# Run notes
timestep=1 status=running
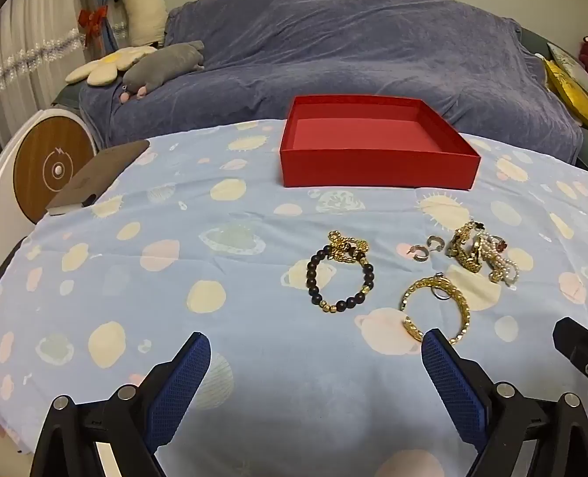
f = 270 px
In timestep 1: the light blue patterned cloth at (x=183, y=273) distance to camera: 23.6 centimeters
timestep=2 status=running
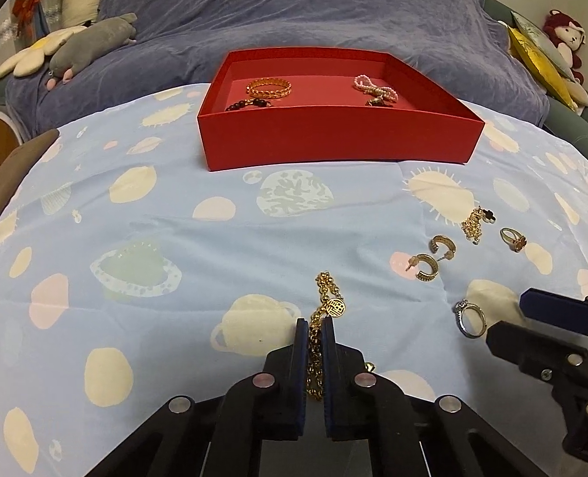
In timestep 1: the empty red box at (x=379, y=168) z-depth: 29.0 centimeters
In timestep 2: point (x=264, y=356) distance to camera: 11.7 centimeters
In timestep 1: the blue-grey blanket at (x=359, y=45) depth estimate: 97.3 centimeters
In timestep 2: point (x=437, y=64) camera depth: 66.5 centimeters
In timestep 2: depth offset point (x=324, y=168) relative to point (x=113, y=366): 9.7 centimeters
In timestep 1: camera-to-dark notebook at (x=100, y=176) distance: 39.2 centimeters
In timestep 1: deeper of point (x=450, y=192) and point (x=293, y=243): point (x=450, y=192)
